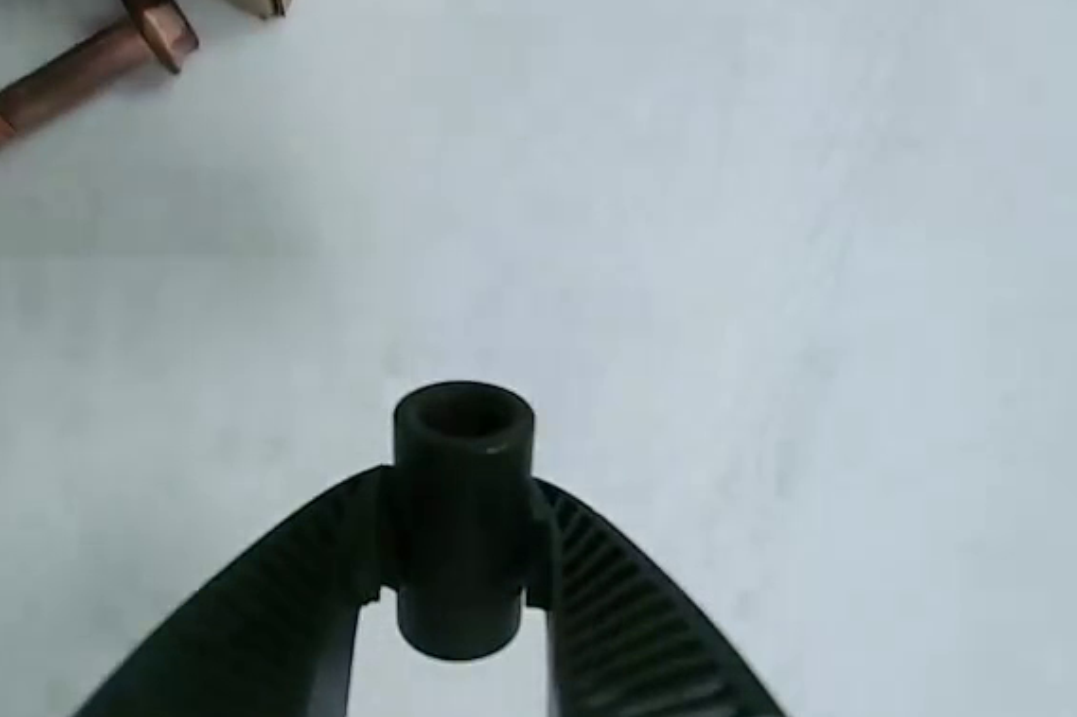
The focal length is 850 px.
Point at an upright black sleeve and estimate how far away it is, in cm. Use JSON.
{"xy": [462, 513], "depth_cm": 11.8}
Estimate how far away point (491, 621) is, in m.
0.129
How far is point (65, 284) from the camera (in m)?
0.201
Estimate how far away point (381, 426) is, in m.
0.212
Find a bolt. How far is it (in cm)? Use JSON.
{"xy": [38, 89], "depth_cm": 19.2}
